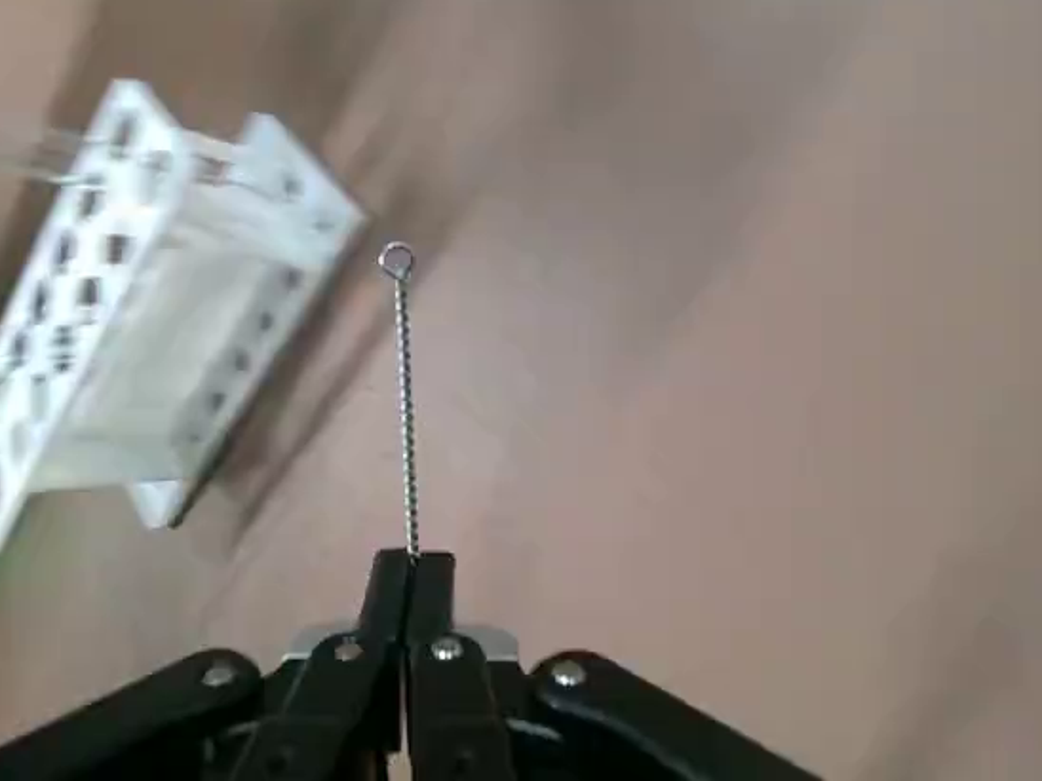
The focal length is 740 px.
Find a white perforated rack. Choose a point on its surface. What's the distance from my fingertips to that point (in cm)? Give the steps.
Where the fingertips would meet: pixel (418, 586), depth ≈ 15.6 cm
White perforated rack: pixel (183, 253), depth ≈ 31.6 cm
Forward = object depth - fingertip depth = 31.6 - 15.6 = 16.0 cm
Right of the fingertips ≈ -11.0 cm
Down from the fingertips ≈ -8.7 cm
Distance = sqrt(forward^2 + right^2 + down^2) = sqrt(16.0^2 + (-11.0)^2 + (-8.7)^2) = 21.3 cm
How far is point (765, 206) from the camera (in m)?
0.24
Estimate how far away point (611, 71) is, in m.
0.28
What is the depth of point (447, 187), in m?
0.32
